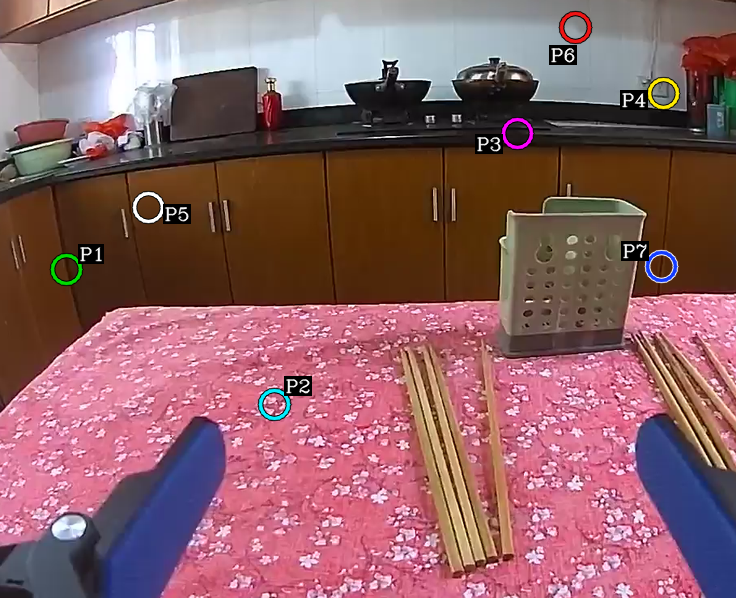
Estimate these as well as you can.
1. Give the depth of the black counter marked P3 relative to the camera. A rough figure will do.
~1.5 m
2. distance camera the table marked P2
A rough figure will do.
~0.4 m
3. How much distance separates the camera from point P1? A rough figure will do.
~1.8 m
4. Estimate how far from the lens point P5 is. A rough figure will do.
~1.7 m
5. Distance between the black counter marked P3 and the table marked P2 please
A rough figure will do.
~1.4 m
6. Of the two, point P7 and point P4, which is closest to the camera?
point P7
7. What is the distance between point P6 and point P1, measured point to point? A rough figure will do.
~2.4 m
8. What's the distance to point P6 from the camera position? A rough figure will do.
~1.8 m
